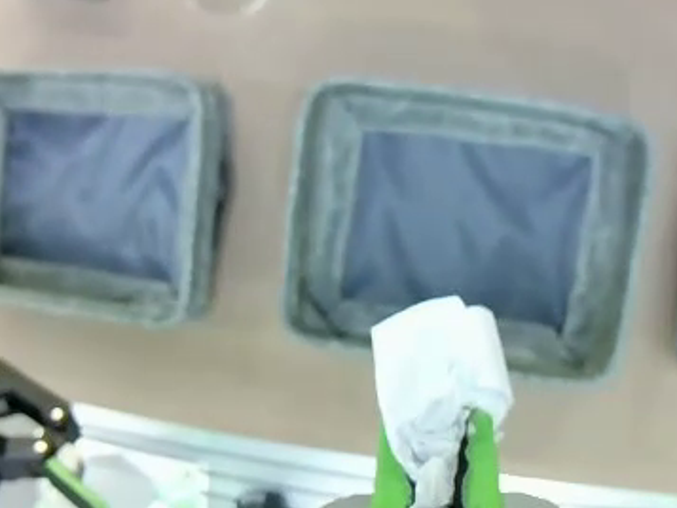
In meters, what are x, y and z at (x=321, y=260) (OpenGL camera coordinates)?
(-0.016, -0.006, -0.628)

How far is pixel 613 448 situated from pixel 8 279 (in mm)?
641

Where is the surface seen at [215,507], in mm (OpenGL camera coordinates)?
(-161, -321, -841)

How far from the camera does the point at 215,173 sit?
61.4 cm

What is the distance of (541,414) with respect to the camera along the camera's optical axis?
0.62 m

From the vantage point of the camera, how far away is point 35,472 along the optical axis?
29.6 centimetres

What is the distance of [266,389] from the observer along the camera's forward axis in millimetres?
666

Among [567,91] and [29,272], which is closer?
[567,91]

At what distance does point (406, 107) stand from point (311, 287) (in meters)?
0.18

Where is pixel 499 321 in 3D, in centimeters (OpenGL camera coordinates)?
(14.5, -6.0, -61.5)

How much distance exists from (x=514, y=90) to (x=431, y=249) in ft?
0.53

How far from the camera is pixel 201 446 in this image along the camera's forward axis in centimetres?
84.1

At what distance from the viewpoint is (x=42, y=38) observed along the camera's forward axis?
26.55 inches

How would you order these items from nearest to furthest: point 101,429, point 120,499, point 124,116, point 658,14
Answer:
point 658,14 → point 124,116 → point 120,499 → point 101,429

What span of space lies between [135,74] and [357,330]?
303 mm

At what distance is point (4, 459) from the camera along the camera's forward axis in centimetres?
29.1

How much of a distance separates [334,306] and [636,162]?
29.4 cm

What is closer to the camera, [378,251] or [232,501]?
[378,251]

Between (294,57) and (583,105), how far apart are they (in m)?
0.27

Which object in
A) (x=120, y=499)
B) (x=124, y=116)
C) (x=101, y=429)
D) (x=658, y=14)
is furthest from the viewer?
(x=101, y=429)

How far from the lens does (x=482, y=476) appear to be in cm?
12.1

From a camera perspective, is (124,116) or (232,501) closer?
(124,116)

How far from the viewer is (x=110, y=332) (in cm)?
69.0
